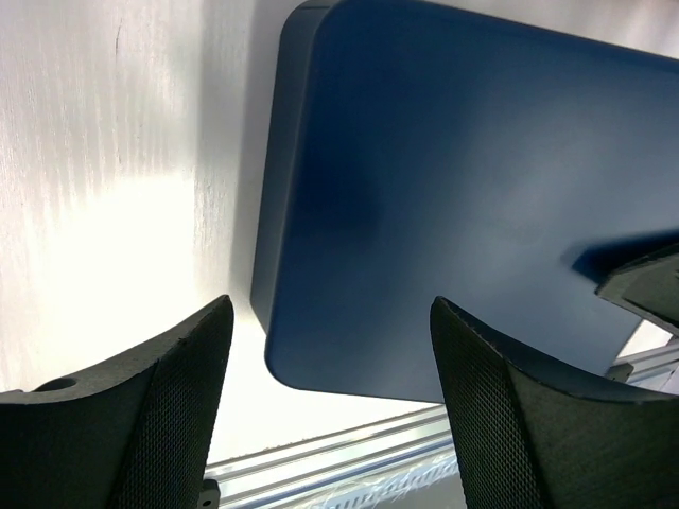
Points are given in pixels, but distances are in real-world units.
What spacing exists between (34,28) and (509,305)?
0.23m

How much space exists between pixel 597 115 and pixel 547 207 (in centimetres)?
3.9

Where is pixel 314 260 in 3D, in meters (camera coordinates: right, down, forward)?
(-0.011, 0.001, 0.179)

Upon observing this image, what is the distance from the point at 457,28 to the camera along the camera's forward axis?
0.457 feet

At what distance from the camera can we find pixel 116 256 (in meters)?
0.20

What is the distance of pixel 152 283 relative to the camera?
8.65 inches

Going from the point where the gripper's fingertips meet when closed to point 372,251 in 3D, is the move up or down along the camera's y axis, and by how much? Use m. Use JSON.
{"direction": "up", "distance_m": 0.020}

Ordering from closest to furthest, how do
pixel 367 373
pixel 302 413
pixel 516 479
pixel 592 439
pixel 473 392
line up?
pixel 592 439
pixel 516 479
pixel 473 392
pixel 367 373
pixel 302 413

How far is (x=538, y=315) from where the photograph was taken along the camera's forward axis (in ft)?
0.67

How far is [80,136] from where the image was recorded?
0.571 ft

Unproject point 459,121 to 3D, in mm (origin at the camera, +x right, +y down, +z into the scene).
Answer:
(45, -51, 155)

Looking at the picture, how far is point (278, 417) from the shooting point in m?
0.32

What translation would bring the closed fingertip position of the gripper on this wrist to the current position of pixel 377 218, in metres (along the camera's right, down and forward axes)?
(0.018, -0.034, 0.023)

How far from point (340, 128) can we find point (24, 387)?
0.21 m

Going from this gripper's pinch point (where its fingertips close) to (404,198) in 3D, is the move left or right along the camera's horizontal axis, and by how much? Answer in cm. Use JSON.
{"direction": "right", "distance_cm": 2.9}

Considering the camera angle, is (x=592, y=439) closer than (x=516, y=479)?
Yes

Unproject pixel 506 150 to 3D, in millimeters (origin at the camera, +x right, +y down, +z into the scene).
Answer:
(65, -42, 162)

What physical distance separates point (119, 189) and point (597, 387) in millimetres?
197

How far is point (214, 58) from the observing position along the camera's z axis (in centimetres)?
18.4

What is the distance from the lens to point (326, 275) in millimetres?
183

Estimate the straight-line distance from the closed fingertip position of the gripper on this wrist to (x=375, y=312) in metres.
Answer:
0.05

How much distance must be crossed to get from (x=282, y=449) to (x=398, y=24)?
314mm

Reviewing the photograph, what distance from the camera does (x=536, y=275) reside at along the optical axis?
19.3 cm

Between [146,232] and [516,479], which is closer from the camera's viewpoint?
[516,479]

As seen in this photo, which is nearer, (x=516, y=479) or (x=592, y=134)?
(x=516, y=479)

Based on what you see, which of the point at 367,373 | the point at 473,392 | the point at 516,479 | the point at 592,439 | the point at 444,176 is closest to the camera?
the point at 592,439

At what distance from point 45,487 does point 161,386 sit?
0.099 ft
